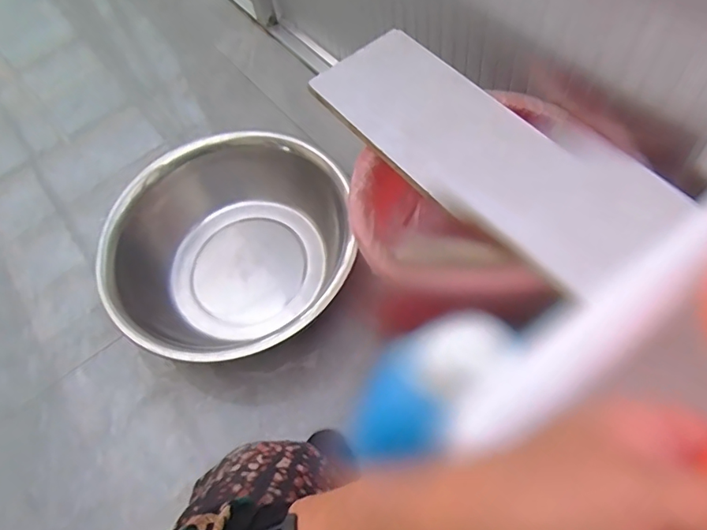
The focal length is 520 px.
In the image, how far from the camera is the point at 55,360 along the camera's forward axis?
3.024 feet

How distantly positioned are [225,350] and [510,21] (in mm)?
592

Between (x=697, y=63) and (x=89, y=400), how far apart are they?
95.6 centimetres

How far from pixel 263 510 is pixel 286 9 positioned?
1.26 meters

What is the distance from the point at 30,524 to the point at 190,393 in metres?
0.28

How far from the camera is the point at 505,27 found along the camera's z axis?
2.249ft

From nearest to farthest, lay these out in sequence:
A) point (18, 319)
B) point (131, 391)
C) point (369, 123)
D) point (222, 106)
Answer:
point (369, 123) → point (131, 391) → point (18, 319) → point (222, 106)

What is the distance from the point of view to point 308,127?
3.931 ft

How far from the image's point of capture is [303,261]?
939 mm

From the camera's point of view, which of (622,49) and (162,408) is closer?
(622,49)

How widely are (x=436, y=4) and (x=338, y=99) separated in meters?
0.24

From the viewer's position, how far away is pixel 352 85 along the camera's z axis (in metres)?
0.72

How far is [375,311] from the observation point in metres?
0.86

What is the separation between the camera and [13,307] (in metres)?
0.96

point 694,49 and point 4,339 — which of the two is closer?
point 694,49

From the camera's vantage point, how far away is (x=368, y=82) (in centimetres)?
72.1

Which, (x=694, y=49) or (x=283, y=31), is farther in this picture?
(x=283, y=31)

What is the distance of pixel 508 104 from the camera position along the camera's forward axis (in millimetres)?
701

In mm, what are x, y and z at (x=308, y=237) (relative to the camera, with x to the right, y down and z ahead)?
(-83, -50, 952)

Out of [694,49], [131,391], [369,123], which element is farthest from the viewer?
[131,391]

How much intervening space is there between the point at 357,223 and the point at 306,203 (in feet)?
1.14

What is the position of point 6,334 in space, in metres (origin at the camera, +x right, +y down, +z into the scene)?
(-0.657, 0.132, 0.983)

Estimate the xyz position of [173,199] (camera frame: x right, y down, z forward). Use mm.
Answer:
(-326, -120, 941)
